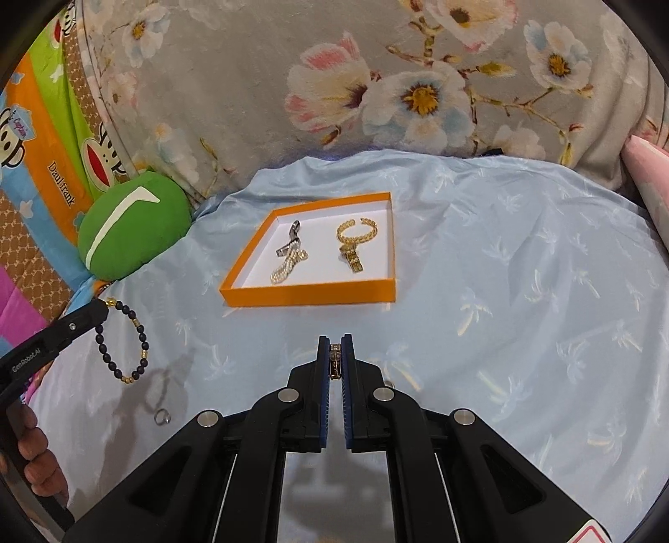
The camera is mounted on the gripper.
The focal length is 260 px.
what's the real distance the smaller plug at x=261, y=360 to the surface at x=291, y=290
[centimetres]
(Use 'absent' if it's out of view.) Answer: absent
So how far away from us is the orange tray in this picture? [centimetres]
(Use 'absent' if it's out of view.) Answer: 27.3 centimetres.
